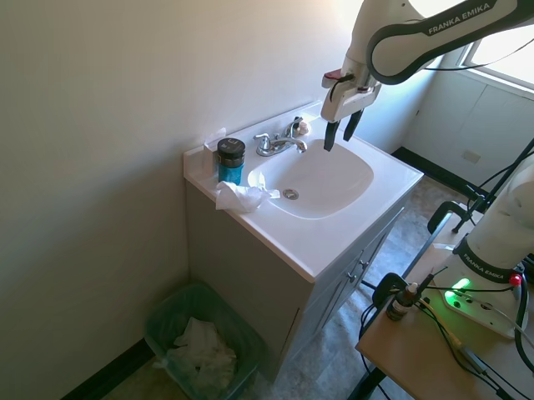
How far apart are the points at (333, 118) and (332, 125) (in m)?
0.052
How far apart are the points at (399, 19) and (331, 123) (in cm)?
24.3
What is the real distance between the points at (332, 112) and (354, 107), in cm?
8.7
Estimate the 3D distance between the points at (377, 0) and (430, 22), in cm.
14.6
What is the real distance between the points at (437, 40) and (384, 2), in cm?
15.3
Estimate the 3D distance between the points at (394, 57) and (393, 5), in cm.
13.4
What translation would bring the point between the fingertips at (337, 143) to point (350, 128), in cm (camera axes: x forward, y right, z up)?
0.1, 3.5, 3.9
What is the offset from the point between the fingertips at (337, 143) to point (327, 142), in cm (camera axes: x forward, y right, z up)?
-4.1, -3.4, -0.5
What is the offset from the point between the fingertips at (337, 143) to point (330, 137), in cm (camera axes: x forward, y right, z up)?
-5.9, -2.9, 0.4
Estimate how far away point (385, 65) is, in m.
0.579
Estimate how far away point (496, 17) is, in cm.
48.4
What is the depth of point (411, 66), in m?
0.564
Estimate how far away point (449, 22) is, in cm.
51.3
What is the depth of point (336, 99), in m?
0.704
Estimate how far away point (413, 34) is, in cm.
54.3
